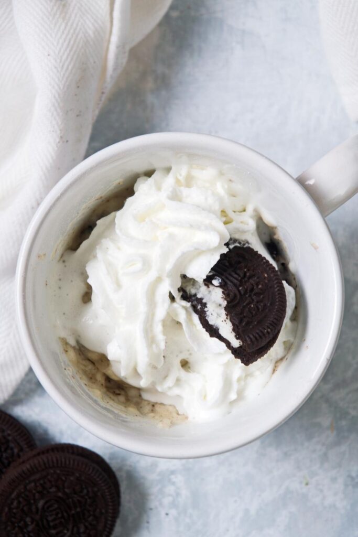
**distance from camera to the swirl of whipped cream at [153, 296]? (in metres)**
0.296 m

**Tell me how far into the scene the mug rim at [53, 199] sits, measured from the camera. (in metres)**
0.286 m

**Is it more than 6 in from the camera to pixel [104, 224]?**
Yes

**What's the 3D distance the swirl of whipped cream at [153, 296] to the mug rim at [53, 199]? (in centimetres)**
4.6 cm

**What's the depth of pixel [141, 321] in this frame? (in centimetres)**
29.5 cm

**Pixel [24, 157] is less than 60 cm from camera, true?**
Yes

